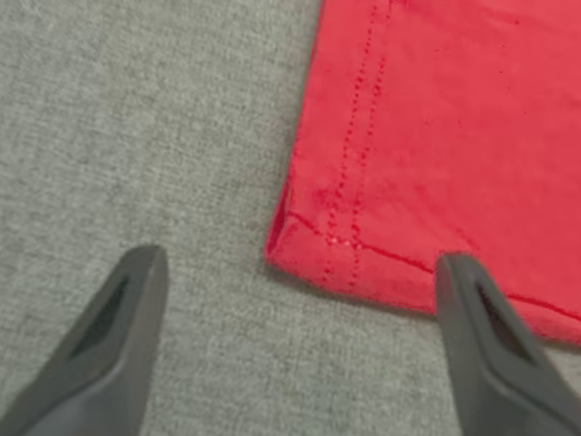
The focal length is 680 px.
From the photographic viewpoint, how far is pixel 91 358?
0.267ft

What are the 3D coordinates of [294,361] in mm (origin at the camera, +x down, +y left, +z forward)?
(26, -1, 121)

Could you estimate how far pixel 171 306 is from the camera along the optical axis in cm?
11.7

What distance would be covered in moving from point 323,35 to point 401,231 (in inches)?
1.97

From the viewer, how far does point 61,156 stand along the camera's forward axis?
0.122m

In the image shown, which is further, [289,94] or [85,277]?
[289,94]

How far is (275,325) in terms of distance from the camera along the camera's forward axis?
4.81 inches

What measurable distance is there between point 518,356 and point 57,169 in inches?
3.29

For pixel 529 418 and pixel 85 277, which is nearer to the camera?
pixel 529 418

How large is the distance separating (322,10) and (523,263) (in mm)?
74

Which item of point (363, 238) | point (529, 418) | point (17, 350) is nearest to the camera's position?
point (529, 418)

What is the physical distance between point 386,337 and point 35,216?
0.068 m

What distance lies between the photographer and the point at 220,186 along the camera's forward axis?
0.131 meters

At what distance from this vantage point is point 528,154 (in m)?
0.162

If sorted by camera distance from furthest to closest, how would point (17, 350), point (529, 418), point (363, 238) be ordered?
1. point (363, 238)
2. point (17, 350)
3. point (529, 418)

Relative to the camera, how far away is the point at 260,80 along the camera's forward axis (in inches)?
5.74

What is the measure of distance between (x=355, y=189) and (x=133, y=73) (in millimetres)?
50

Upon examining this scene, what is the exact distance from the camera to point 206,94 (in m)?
0.139

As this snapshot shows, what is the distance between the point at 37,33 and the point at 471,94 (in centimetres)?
9.9

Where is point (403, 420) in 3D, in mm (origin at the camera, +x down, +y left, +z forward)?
(37, -21, 124)

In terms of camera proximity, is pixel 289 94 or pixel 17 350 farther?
pixel 289 94

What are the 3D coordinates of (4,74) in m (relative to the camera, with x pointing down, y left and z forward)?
(-0.027, 0.054, 0.126)

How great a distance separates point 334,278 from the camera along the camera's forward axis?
0.411ft
